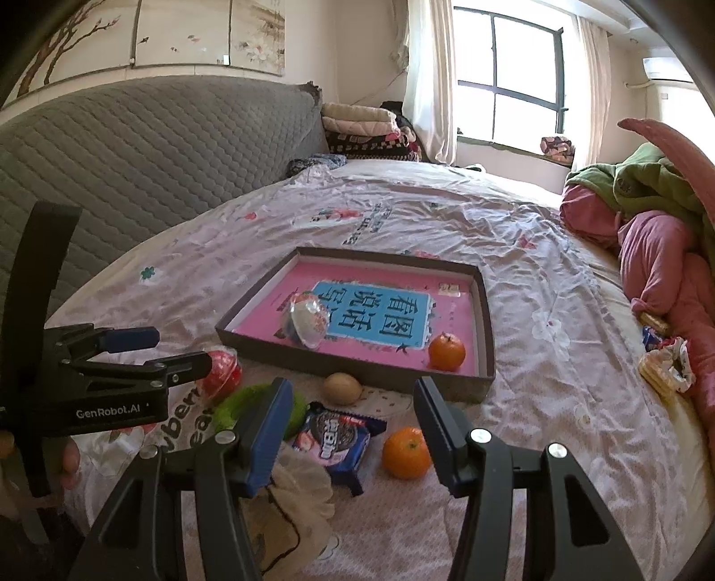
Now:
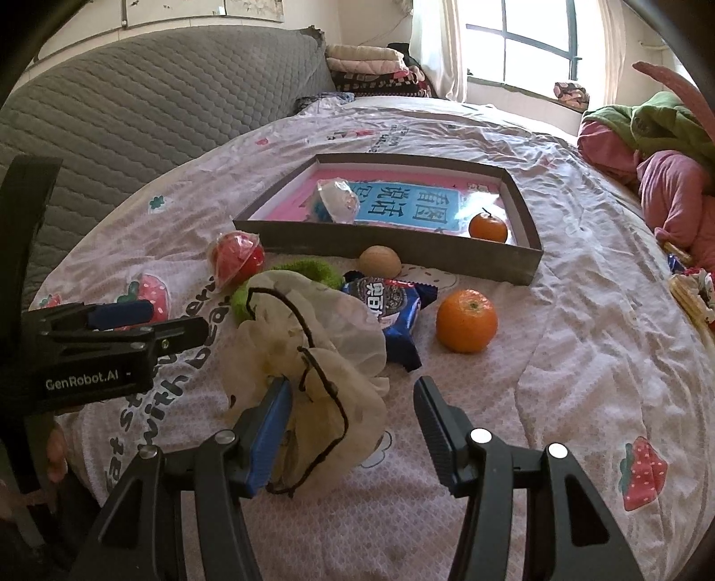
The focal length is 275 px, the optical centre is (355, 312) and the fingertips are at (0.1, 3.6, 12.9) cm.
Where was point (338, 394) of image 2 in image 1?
[293, 520]
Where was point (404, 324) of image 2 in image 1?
[351, 461]
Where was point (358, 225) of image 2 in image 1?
[326, 347]
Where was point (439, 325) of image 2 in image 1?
[383, 454]
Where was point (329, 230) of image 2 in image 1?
[299, 352]
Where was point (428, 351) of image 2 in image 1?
[374, 476]
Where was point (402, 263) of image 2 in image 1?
[363, 385]
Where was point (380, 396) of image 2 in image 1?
[325, 519]
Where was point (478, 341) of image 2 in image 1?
[414, 472]
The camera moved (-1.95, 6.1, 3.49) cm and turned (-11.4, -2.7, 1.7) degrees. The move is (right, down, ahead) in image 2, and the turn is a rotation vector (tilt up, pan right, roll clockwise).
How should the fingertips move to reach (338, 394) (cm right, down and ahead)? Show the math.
In image 1: (293, 520)
Lens distortion: too large to triangulate
Depth by eye ≈ 11.0 cm
Right of the camera = (x - centre x) * depth / focal length = (338 - 355) * 11.0 / 275 = -0.7 cm
Down from the camera = (y - centre y) * depth / focal length = (394 - 312) * 11.0 / 275 = 3.3 cm
Offset = (right, down, depth) - fingertips = (-0.7, 3.3, 11.0) - (0.1, 3.6, 12.9) = (-0.8, -0.3, -1.9) cm
Is that point where the fingertips would close? yes
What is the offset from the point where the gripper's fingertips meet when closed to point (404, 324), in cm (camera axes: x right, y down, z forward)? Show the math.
In image 1: (351, 461)
Lens distortion: too large to triangulate
Depth by eye ≈ 15.3 cm
Right of the camera = (x - centre x) * depth / focal length = (404 - 355) * 15.3 / 275 = 2.7 cm
Down from the camera = (y - centre y) * depth / focal length = (324 - 312) * 15.3 / 275 = 0.7 cm
Offset = (right, down, depth) - fingertips = (2.7, 0.7, 15.3) - (0.1, 3.6, 12.9) = (2.6, -2.9, 2.4) cm
Is that point where the fingertips would close? no
